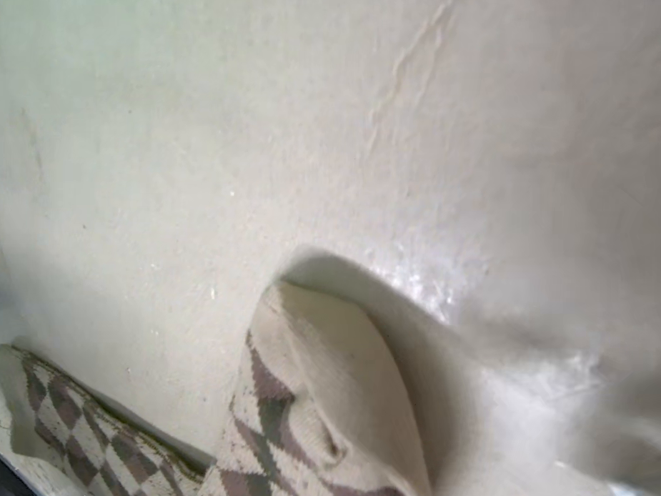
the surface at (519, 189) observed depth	91 mm
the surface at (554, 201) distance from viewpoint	88 mm
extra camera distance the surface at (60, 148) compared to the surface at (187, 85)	53 mm
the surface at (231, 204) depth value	144 mm
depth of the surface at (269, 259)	141 mm
